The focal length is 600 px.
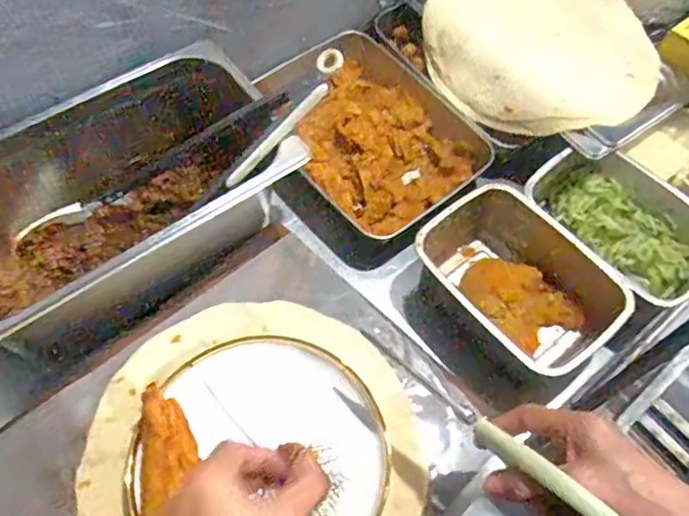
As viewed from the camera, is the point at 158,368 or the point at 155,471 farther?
the point at 158,368

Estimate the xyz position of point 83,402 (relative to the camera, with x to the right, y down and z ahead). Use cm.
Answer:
(-23.2, 12.8, 53.2)

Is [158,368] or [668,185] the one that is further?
[668,185]

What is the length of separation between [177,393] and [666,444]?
1.07 m

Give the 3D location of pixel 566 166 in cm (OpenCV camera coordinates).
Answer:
(24.3, -10.0, 65.4)

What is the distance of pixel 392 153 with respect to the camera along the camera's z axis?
699mm

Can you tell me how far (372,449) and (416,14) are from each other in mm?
535

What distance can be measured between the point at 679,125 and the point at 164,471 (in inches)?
26.34

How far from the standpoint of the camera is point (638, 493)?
34.4cm

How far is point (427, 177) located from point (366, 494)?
0.37m

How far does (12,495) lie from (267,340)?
9.26 inches

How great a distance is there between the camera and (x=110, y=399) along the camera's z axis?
51.3 centimetres

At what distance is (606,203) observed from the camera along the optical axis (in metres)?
0.65

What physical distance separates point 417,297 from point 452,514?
221 mm

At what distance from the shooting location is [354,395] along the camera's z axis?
19.97 inches

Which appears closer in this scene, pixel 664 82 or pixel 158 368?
pixel 158 368

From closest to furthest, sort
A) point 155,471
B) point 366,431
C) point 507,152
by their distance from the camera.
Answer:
point 155,471 → point 366,431 → point 507,152

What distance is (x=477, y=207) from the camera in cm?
64.5

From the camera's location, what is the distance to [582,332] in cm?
60.2

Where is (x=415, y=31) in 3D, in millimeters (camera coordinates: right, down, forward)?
(90, -285, 750)

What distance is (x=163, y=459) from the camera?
17.76 inches

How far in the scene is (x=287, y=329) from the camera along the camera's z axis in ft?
1.79

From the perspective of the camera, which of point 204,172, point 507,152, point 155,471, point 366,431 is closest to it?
point 155,471
